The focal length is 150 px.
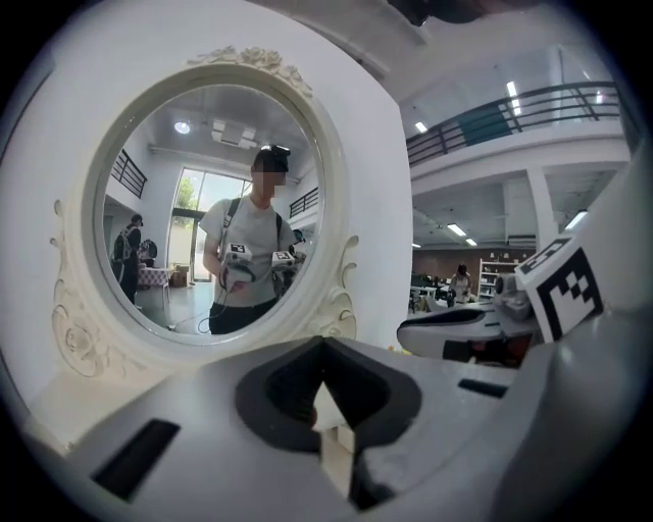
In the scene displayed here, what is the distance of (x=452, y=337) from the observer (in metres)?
0.099

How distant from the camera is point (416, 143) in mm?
2301

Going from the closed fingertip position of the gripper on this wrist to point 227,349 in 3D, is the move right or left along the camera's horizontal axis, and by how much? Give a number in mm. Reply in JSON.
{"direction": "left", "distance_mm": 171}

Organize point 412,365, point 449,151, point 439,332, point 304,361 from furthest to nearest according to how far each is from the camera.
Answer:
point 449,151
point 439,332
point 304,361
point 412,365

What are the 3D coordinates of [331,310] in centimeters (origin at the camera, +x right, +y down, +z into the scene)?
(1.4, 10.6, 31.8)

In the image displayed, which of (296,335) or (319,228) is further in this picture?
(319,228)

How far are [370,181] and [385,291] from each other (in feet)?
1.077

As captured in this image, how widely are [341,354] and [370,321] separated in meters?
0.372

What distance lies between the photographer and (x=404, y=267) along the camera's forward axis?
1.771 ft

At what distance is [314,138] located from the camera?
306 millimetres

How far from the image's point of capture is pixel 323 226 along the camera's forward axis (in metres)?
0.314

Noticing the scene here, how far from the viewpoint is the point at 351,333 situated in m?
0.348

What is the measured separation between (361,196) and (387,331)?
0.441m

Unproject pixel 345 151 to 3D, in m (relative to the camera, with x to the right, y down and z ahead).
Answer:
(0.051, -0.272, 0.332)

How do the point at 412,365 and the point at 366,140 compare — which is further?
the point at 366,140

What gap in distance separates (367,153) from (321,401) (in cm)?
62.2

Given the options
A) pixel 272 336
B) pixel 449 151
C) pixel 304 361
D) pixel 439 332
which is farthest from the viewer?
pixel 449 151

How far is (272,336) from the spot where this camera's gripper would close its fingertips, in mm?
181

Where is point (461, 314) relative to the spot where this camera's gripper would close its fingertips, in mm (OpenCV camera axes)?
(137, 3, 16)

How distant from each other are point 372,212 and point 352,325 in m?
0.302

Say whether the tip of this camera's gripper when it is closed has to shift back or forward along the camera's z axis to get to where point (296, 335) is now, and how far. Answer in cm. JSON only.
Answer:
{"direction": "forward", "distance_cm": 16.3}

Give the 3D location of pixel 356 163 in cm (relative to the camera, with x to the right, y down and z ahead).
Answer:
(8.3, -25.5, 35.9)

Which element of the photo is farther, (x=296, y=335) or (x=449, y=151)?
(x=449, y=151)

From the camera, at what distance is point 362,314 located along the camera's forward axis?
38.5 centimetres

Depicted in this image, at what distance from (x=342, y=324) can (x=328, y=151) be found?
39.5cm

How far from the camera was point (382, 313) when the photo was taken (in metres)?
0.448

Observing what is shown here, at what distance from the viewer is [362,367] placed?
64 millimetres
